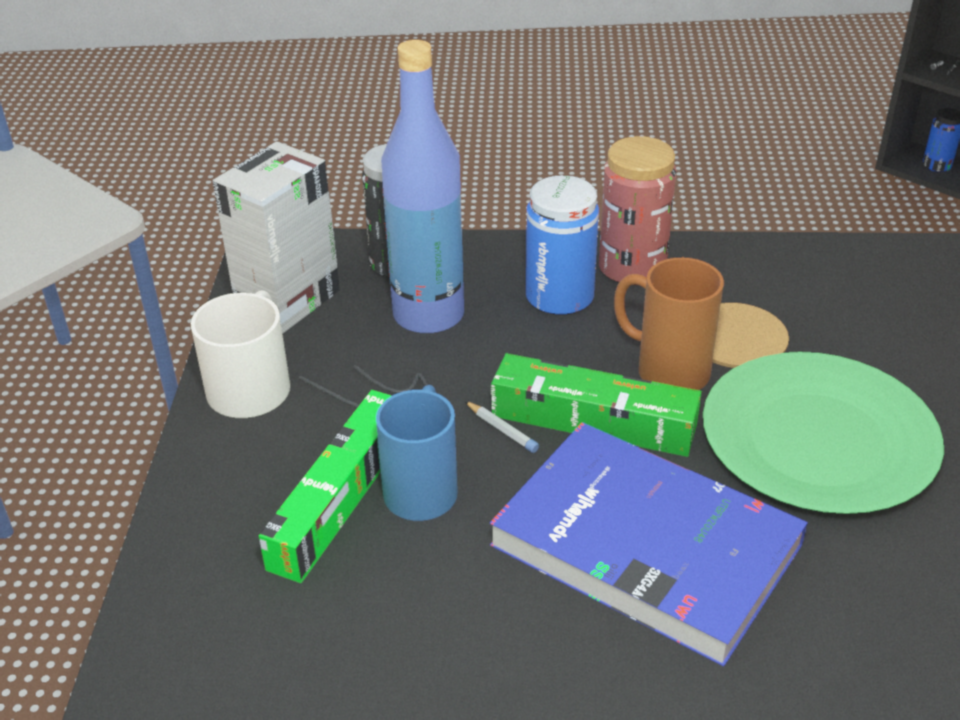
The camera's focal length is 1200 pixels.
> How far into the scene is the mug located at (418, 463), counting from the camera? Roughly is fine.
About 101 cm from the camera.
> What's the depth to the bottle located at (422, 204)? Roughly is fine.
It's 116 cm away.
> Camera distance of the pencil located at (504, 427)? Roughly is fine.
113 cm or so.
